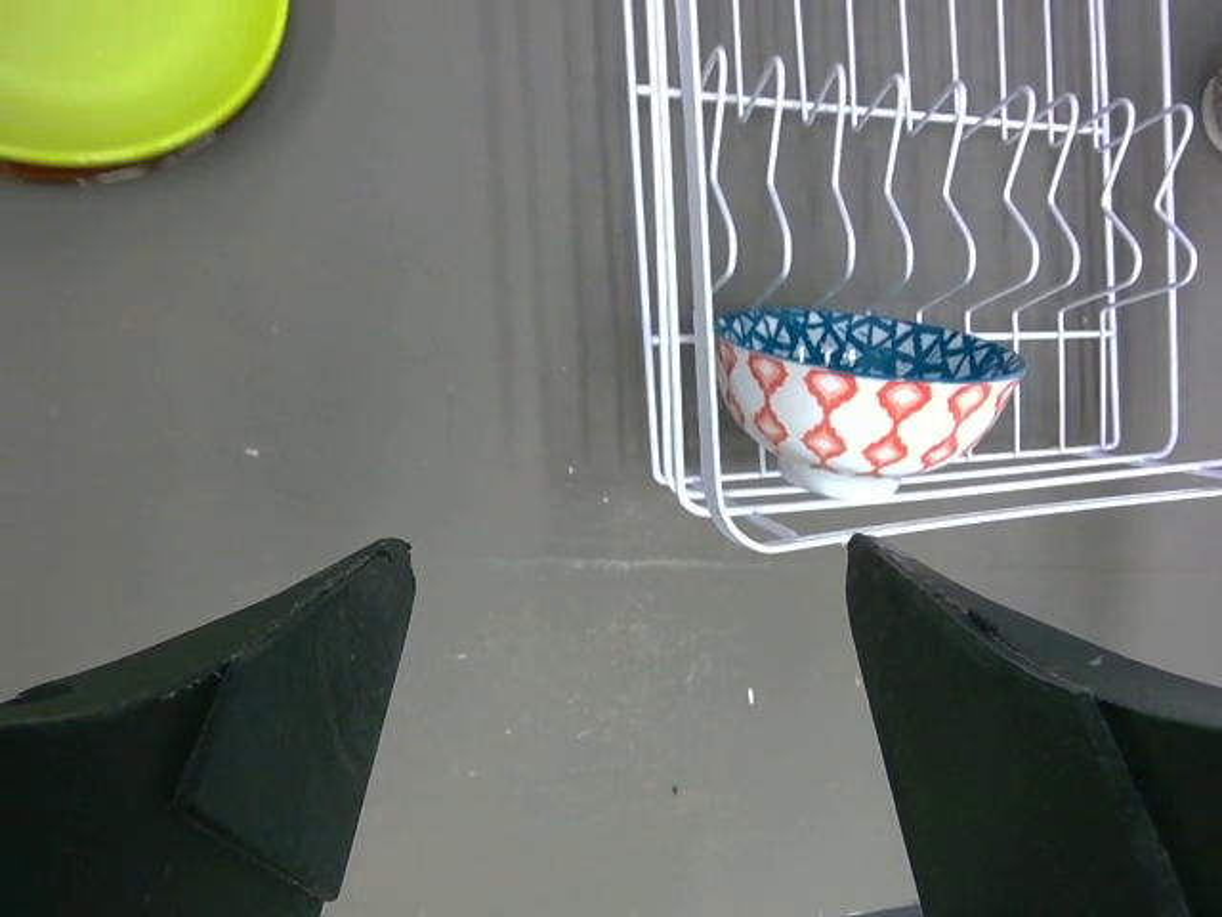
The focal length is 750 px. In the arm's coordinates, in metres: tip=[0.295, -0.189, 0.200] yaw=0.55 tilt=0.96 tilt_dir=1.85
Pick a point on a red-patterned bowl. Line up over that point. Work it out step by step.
Red-patterned bowl: pixel (863, 402)
Spot straight below the gripper: (483, 521)
Offset right in the image ~ 0.101 m
Offset up in the image ~ 0.041 m
Image right, in the arm's axes = (cos(yaw), sin(yaw)) = (cos(0.55), sin(0.55)) = (0.853, 0.523)
Image up, in the arm's axes = (-sin(yaw), cos(yaw)) = (-0.523, 0.853)
Move = offset right * image right + offset up * image up = 0.101 * (0.853, 0.523) + 0.041 * (-0.523, 0.853) = (0.065, 0.088) m
New position = tip + move = (0.295, -0.189) + (0.065, 0.088) = (0.360, -0.101) m
Distance to move = sqrt(0.065**2 + 0.088**2) = 0.109 m
Lined up already (within 0.02 m)? 0.109 >= 0.02, so no
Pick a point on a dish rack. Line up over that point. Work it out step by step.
Dish rack: pixel (927, 161)
Spot straight below the gripper: (483, 521)
Offset right in the image ~ 0.226 m
Offset up in the image ~ 0.184 m
Image right, in the arm's axes = (cos(yaw), sin(yaw)) = (cos(0.55), sin(0.55)) = (0.853, 0.523)
Image up, in the arm's axes = (-sin(yaw), cos(yaw)) = (-0.523, 0.853)
Move = offset right * image right + offset up * image up = 0.226 * (0.853, 0.523) + 0.184 * (-0.523, 0.853) = (0.097, 0.275) m
New position = tip + move = (0.295, -0.189) + (0.097, 0.275) = (0.392, 0.086) m
Distance to move = sqrt(0.097**2 + 0.275**2) = 0.292 m
Lined up already (within 0.02 m)? 0.292 >= 0.02, so no
